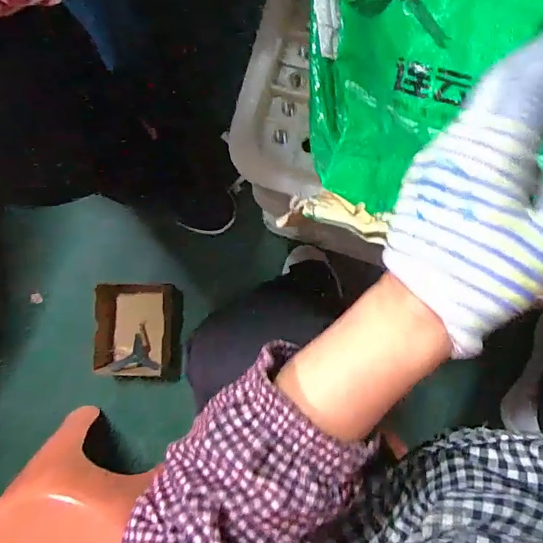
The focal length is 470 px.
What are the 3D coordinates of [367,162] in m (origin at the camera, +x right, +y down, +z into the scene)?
(0.062, -0.070, 0.295)

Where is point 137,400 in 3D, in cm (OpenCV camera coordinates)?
(-21.3, 20.6, 76.9)

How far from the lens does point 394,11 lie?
1.068ft

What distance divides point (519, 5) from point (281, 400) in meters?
0.319

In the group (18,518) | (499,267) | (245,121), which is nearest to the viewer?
(499,267)

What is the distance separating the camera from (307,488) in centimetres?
23.8

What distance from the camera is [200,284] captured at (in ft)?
2.463

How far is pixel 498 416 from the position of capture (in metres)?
0.711

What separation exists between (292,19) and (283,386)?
0.264 meters

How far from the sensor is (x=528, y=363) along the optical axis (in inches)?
28.09

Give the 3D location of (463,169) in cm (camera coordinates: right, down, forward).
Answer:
(7.5, -4.0, 18.0)

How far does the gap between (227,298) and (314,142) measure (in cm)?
47.1

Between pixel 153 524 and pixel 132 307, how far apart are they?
51.2 cm

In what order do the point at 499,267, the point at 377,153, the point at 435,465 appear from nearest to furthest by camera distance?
the point at 499,267 < the point at 377,153 < the point at 435,465

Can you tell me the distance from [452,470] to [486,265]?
0.333 meters

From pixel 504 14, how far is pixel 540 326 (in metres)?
0.537

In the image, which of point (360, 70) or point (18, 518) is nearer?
point (360, 70)

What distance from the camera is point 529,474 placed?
40.4cm

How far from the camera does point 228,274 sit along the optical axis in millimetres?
745

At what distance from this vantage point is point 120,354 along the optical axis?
2.500 feet

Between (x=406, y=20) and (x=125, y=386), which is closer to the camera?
(x=406, y=20)

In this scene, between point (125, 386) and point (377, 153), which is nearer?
point (377, 153)

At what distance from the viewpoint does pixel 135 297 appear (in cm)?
74.9
